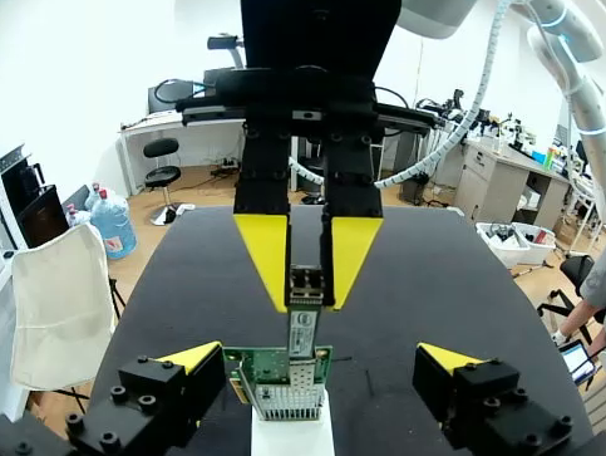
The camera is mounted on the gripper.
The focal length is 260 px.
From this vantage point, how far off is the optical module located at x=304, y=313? The depth is 0.4ft.
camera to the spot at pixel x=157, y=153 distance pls Approximately 6.1ft.
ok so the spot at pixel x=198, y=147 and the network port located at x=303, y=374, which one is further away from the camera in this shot The spot at pixel x=198, y=147, it's more distant.
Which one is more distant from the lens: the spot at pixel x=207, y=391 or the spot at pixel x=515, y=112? The spot at pixel x=515, y=112, it's more distant.
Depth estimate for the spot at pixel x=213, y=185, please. Close to 8.3ft.
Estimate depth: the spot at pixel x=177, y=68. I'd say 7.6ft.
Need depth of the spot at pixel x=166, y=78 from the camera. Approximately 7.7ft.
